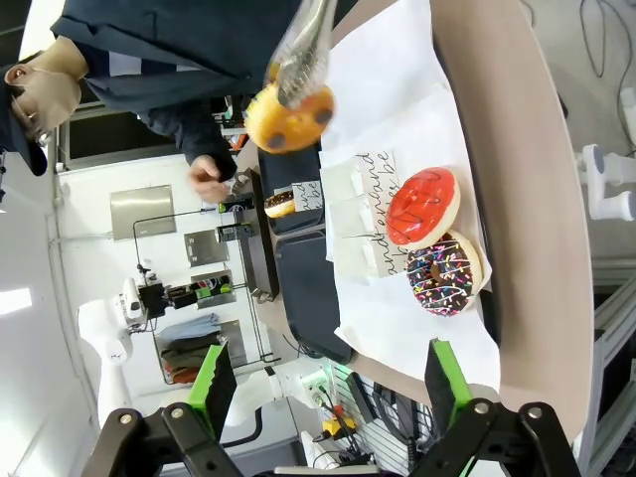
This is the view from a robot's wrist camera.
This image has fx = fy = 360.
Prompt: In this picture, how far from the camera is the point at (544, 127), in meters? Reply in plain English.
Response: From the viewpoint of this photo, the point at (544, 127) is 0.253 m away.

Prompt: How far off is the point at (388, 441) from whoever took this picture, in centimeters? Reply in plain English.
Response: From where the picture was taken, the point at (388, 441) is about 86.5 cm away.

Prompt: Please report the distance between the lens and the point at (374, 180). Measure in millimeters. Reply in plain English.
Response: The point at (374, 180) has a depth from the camera of 454 mm.

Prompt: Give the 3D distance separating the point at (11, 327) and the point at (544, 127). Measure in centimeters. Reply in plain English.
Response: The distance of the point at (11, 327) from the point at (544, 127) is about 378.2 cm.

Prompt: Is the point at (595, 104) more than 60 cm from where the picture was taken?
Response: yes

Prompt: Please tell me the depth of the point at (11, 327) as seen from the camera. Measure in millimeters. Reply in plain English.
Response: The z-distance from the camera to the point at (11, 327) is 2370 mm.

